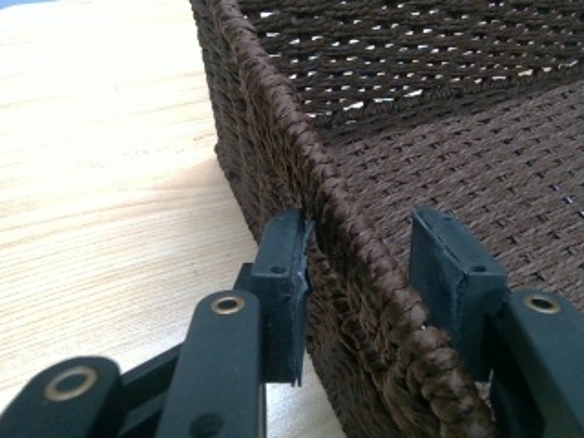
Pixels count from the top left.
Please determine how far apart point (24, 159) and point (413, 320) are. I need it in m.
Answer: 0.267 metres
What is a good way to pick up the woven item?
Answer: Grip its rim firmly but gently.
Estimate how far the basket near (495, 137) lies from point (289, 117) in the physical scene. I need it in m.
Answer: 0.201 metres
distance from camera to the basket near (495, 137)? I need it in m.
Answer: 0.248 metres
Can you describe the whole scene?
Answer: A dark brown woven basket sits on a pale surface with a wood-grain look. Two dark gripper fingers reach in from the bottom of the view, one on each side of the basket's rim. The inside of the basket that can be seen looks empty.
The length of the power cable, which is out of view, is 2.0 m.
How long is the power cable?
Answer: 2.0 m
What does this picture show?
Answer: A robot gripper has its two dark fingers on either side of the rim of a brown woven basket.
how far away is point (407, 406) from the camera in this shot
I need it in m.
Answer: 0.076 metres
